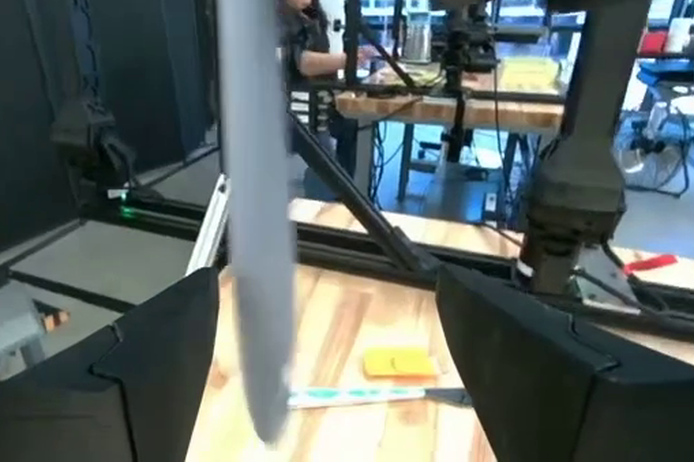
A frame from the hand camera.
### If I wanted my jaws lined up with the spoon at (258, 245), how far would I slide sideways? Roughly is fine.
Left by 2 centimeters

